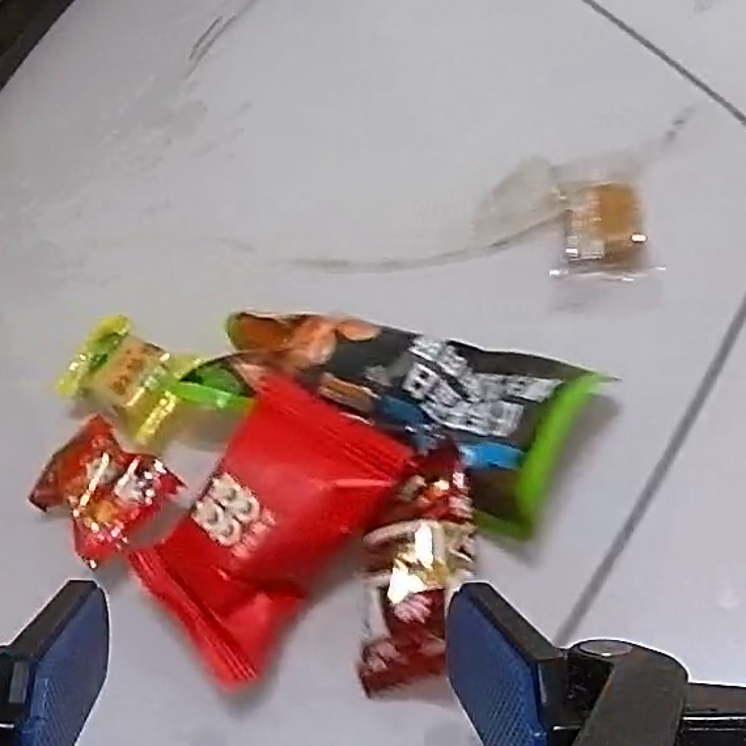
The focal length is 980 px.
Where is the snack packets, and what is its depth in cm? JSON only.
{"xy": [279, 499], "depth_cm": 22.3}
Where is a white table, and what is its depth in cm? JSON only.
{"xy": [737, 460], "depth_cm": 21.2}
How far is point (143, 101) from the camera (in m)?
0.40
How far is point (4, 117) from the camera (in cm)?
44.0
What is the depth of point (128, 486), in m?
0.26
